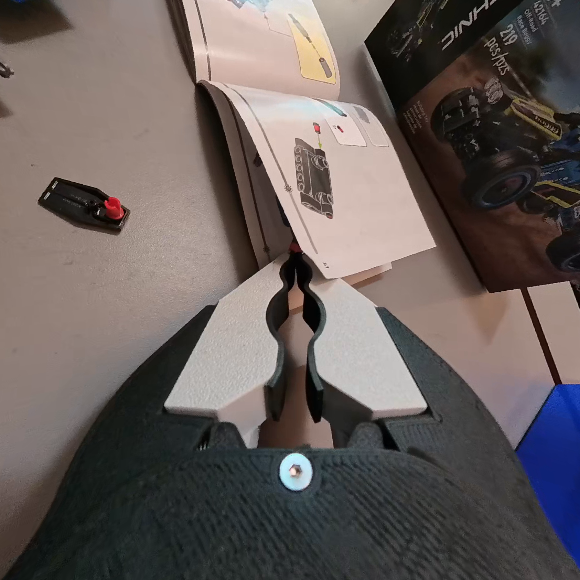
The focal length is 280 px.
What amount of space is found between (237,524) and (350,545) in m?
0.02

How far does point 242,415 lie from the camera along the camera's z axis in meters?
0.07

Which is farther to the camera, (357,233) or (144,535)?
(357,233)

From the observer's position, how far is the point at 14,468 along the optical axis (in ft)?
0.30

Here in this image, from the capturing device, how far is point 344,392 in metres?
0.07

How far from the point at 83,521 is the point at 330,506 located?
0.136 ft

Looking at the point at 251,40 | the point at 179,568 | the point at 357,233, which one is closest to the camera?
the point at 179,568

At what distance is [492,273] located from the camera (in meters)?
0.25

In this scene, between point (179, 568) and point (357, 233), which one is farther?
point (357, 233)

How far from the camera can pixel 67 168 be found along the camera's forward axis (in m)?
0.11

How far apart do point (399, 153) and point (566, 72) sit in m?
0.11

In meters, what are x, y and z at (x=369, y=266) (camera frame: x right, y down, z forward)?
(0.037, -0.012, 0.127)

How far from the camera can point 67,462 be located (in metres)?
0.10

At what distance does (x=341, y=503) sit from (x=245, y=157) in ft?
0.45

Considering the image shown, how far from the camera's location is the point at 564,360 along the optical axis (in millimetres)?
332

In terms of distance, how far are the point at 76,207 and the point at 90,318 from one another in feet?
0.14

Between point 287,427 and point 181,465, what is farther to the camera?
point 287,427

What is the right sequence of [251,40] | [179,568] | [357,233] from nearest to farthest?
[179,568] → [357,233] → [251,40]

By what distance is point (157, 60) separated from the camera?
0.14m

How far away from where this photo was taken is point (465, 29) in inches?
7.10

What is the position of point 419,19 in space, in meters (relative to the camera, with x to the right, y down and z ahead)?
(0.098, -0.205, 0.197)

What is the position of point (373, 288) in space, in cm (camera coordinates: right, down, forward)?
(5.8, -0.2, 18.7)

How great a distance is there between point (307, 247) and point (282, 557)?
92mm
